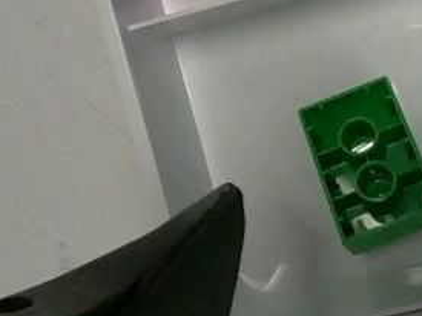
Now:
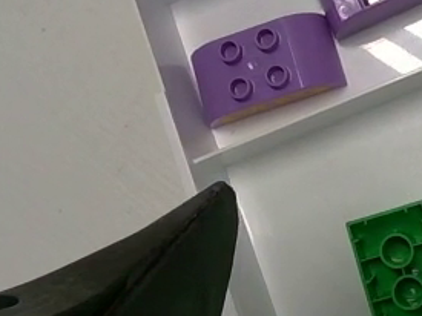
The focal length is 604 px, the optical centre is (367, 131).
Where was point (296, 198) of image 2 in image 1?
[257, 85]
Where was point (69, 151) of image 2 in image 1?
out of view
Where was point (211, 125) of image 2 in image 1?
out of view
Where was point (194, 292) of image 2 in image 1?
on the gripper
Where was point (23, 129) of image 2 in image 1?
out of view
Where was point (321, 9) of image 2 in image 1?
out of view
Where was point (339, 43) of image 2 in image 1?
out of view
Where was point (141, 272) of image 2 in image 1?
on the gripper
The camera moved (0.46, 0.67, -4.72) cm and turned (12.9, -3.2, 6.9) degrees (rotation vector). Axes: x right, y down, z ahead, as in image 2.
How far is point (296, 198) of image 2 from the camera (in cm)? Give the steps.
In image 1: (257, 85)
Lens distortion: small
With the camera's turn undone = (257, 85) rotated by (-12.9, 3.2, -6.9) degrees = (294, 233)
Parallax in y = 233 - 198 = 35 px
Pixels from centre = 233 - 131 = 102 px
Depth = (focal length × move down - pixels from centre × move ahead) / parallax = (604 × 0.67 - 102 × (-4.72)) / 35 = (404.68 - (-481.44)) / 35 = 886.12 / 35 = 25.3 cm
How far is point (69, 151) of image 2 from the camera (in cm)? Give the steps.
In image 1: out of view, so can't triangulate
Depth ≈ 28.0 cm
